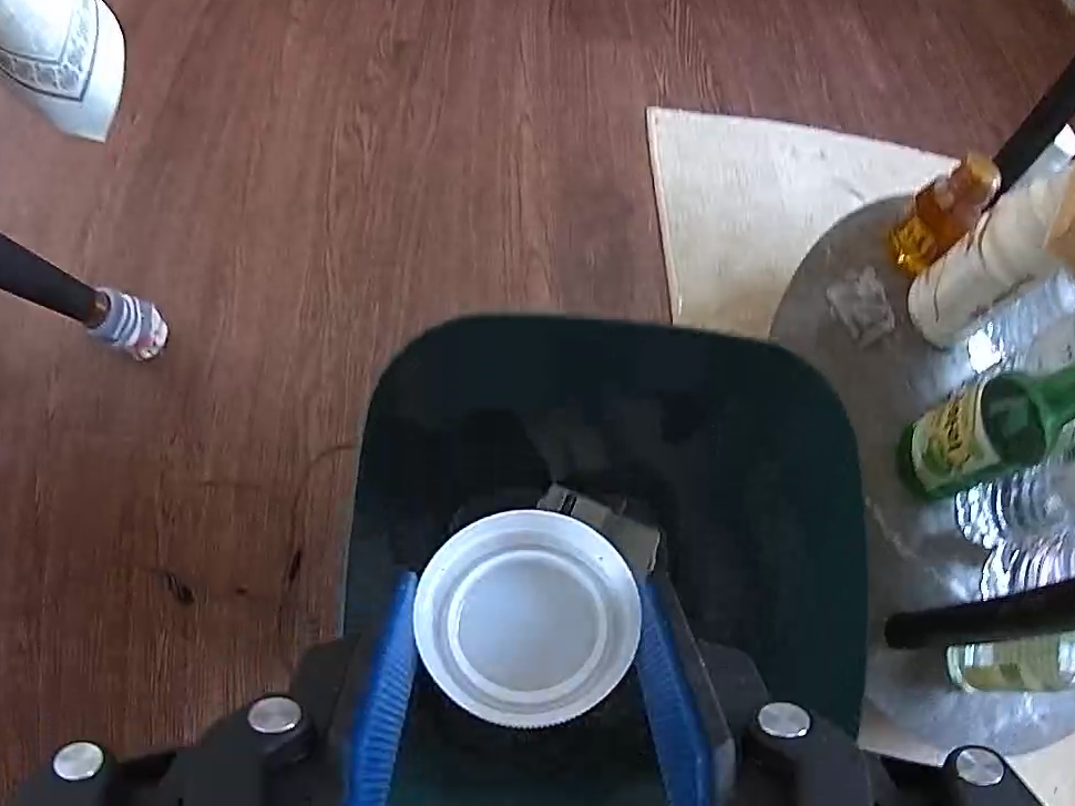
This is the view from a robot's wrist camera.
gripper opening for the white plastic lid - 4.2 cm
